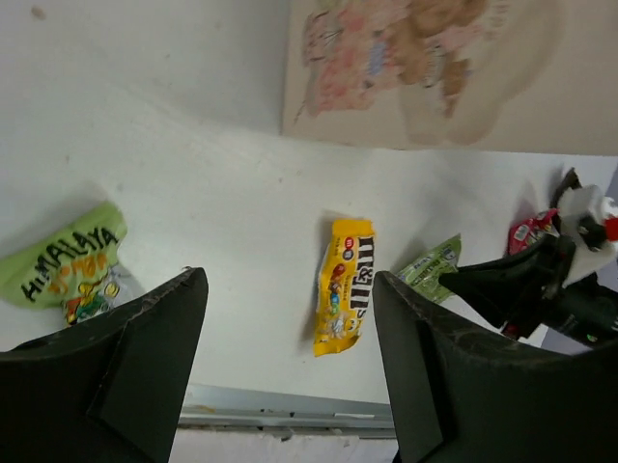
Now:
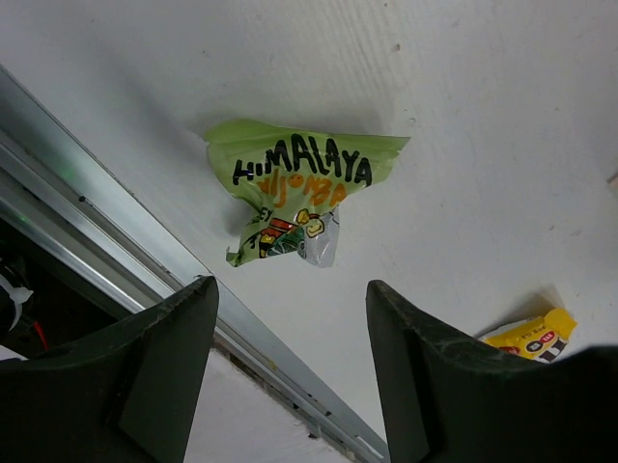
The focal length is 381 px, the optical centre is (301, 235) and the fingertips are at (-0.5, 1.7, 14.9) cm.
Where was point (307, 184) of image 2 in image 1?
[73, 268]
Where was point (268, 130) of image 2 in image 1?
[28, 255]
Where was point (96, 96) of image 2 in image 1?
out of view
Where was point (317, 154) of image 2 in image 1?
[70, 247]
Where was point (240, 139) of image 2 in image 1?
[15, 272]
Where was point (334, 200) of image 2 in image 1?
[101, 264]
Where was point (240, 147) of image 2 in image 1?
[18, 277]
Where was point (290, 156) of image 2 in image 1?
[50, 260]
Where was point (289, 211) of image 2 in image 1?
[72, 291]
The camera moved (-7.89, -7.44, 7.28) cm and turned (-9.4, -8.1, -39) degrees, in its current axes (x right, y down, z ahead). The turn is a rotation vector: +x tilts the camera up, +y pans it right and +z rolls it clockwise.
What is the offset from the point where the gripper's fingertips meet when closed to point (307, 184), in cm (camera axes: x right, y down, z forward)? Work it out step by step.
Match in image 1: (73, 268)
Lens distortion: small
Without the rotation = (73, 268) rotated by (9.4, 8.1, 39) degrees = (180, 82)
Parallax in x = 180 - 307 = -127 px
Pixels from centre = 180 - 301 = -121 px
Depth = (focal length * move right - pixels from centre * move ahead) / parallax = (381 * (-7.89) - (-121) * 7.28) / (-127) = (-3006.09 - (-880.88)) / (-127) = -2125.21 / (-127) = 16.7 cm
Right of the camera = (x - centre x) * depth / focal length = (307 - 301) * 16.7 / 381 = 0.3 cm
Down from the camera = (y - centre y) * depth / focal length = (184 - 235) * 16.7 / 381 = -2.2 cm
Offset = (right, down, depth) - fingertips = (0.3, -2.2, 16.7) - (-0.5, 1.7, 14.9) = (0.8, -3.9, 1.8) cm
Is that point where the fingertips would close? no
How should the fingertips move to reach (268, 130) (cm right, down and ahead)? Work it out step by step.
Match in image 1: (28, 255)
Lens distortion: small
Without the rotation = (28, 255) rotated by (9.4, 8.1, 39) degrees = (155, 45)
Parallax in x = 155 - 268 = -113 px
Pixels from centre = 155 - 301 = -146 px
Depth = (focal length * move right - pixels from centre * move ahead) / parallax = (381 * (-7.89) - (-146) * 7.28) / (-113) = (-3006.09 - (-1062.88)) / (-113) = -1943.21 / (-113) = 17.2 cm
Right of the camera = (x - centre x) * depth / focal length = (268 - 301) * 17.2 / 381 = -1.5 cm
Down from the camera = (y - centre y) * depth / focal length = (130 - 235) * 17.2 / 381 = -4.7 cm
Offset = (right, down, depth) - fingertips = (-1.5, -4.7, 17.2) - (-0.5, 1.7, 14.9) = (-1.0, -6.4, 2.3) cm
Is that point where the fingertips would close? no
